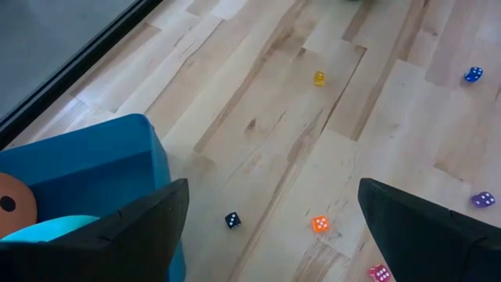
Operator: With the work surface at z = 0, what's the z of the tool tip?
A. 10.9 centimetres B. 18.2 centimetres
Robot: B.
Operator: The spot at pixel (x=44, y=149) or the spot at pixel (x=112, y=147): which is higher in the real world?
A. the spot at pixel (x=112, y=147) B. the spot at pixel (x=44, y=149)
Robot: B.
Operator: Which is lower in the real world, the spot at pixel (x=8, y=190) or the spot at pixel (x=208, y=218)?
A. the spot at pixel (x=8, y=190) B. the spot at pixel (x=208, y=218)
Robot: B.
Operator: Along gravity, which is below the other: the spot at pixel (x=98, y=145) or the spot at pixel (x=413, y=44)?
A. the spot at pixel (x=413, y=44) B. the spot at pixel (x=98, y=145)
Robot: A.
